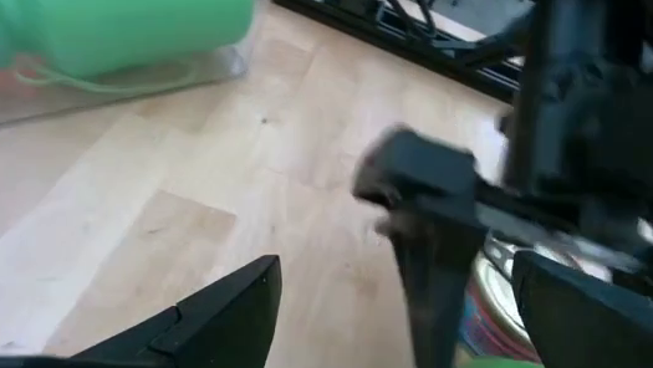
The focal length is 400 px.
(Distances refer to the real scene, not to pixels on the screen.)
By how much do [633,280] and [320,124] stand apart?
229 millimetres

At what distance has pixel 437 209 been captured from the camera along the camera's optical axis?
13.4 cm

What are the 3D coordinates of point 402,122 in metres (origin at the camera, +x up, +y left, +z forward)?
(0.055, -0.069, 0.361)

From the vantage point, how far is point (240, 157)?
0.275 m

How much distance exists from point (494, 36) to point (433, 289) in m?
0.375

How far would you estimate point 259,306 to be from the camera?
8.9cm

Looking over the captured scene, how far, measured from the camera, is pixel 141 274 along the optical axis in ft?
0.669

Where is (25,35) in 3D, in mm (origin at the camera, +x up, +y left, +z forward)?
(78, 158, 226)

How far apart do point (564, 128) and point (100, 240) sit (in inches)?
8.69

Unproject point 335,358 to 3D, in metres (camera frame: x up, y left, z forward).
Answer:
(-0.088, -0.005, 0.201)

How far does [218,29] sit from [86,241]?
0.167m

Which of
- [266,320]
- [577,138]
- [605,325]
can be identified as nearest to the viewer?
[605,325]

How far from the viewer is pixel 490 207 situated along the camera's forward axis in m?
0.150

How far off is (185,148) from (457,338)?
20.1 cm

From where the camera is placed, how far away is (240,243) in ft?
0.759

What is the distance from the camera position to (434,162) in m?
0.136

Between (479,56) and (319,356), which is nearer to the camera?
(319,356)

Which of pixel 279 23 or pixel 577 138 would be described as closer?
pixel 577 138

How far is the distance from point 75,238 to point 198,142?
9.5 cm

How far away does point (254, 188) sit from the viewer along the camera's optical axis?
0.262 metres

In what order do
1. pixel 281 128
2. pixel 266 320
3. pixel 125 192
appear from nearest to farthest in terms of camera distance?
pixel 266 320 → pixel 125 192 → pixel 281 128

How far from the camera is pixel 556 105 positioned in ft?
0.511
